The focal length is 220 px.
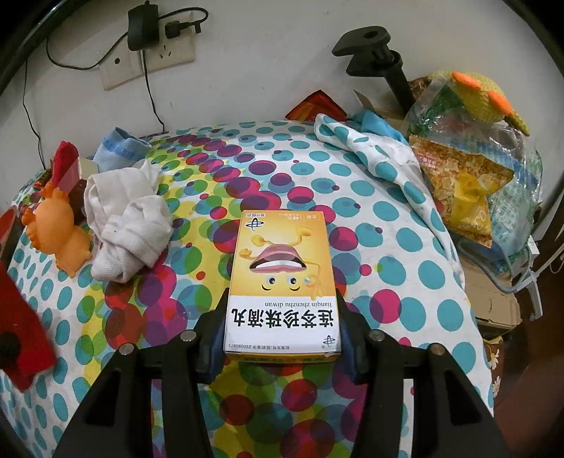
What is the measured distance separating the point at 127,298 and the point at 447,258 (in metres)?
0.259

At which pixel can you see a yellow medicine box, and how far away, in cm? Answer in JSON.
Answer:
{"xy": [284, 278], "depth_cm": 10.3}

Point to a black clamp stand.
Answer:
(377, 56)

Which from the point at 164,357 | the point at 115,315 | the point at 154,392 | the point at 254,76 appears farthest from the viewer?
the point at 254,76

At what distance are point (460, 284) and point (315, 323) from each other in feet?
0.436

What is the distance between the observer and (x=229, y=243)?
15.5 centimetres

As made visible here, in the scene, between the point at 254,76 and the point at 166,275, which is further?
the point at 254,76

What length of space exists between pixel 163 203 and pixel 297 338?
5.16 inches

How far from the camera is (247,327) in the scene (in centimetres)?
8.9

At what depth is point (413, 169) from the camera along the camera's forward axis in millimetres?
197

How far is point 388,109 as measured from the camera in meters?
0.288

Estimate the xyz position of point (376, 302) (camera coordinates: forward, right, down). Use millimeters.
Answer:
(125, 61, 40)

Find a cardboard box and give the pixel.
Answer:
[494,303]

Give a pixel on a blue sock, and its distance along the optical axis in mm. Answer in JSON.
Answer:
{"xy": [120, 148], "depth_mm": 151}

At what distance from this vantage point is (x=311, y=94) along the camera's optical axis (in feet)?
0.875

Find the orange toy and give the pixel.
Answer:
(58, 236)

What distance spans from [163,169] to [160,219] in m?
0.128

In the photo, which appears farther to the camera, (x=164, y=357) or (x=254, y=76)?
(x=254, y=76)

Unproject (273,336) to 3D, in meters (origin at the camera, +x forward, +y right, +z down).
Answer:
(0.086, -0.004, 0.042)

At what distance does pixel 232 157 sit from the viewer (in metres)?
0.232

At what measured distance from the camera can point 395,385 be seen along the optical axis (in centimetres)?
5.0

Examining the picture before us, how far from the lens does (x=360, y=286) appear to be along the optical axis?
0.436ft
